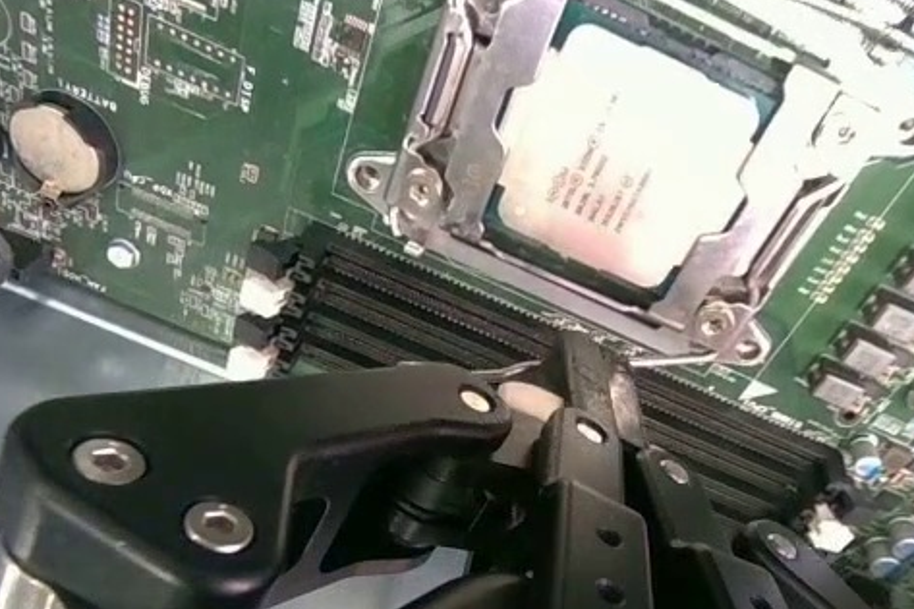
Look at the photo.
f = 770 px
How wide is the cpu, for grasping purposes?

4.8 cm.

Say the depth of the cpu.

14.8 cm.

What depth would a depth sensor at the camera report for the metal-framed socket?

15.6 cm.

